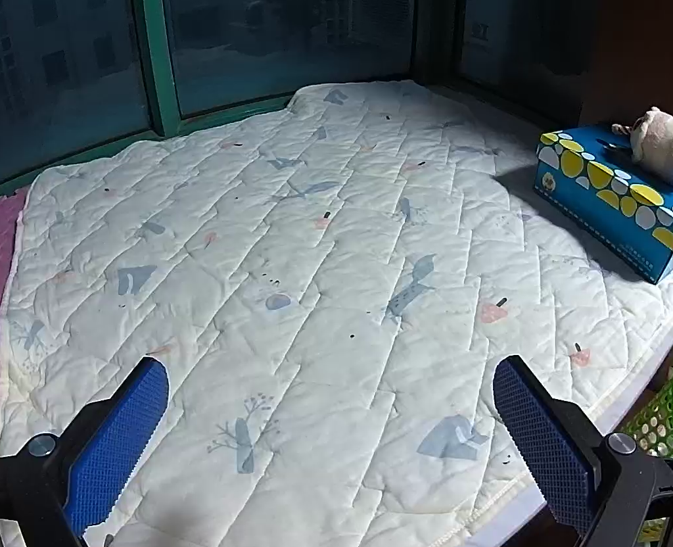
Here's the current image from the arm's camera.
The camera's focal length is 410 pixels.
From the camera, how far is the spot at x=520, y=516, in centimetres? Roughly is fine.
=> 22 cm
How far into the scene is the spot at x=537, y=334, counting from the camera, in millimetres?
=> 323 mm
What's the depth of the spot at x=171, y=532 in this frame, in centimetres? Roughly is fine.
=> 21 cm
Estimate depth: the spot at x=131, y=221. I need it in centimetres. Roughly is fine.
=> 46 cm
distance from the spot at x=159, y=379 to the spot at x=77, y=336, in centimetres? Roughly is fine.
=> 29 cm
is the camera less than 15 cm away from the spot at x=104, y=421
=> Yep
